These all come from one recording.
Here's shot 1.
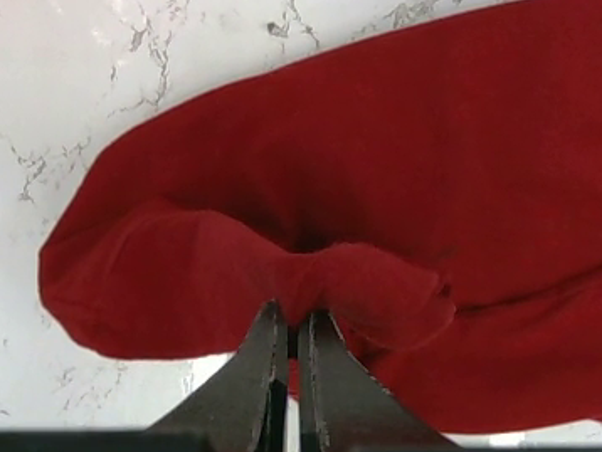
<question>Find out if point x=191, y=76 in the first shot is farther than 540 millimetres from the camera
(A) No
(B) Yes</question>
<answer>A</answer>
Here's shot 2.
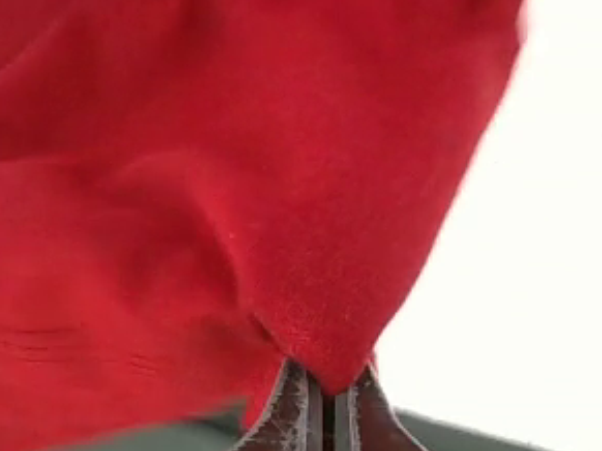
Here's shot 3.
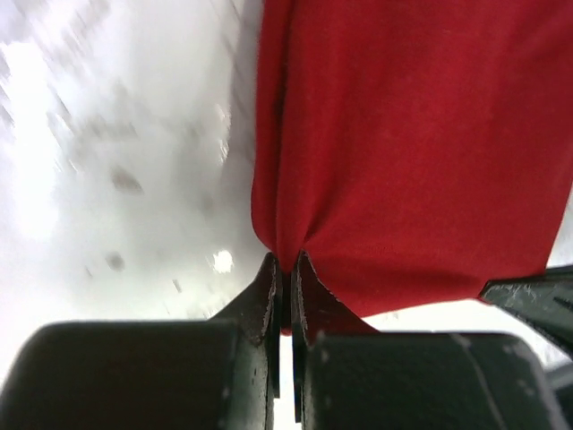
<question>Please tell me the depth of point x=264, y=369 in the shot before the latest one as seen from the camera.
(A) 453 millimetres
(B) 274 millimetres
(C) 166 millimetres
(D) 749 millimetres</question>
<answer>C</answer>
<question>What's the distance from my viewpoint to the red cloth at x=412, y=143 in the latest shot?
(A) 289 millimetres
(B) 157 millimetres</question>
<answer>B</answer>
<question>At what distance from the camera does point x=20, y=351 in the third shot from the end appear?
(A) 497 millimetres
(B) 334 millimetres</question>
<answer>B</answer>
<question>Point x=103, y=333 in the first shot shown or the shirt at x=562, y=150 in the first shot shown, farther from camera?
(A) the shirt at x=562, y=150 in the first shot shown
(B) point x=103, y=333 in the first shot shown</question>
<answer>A</answer>
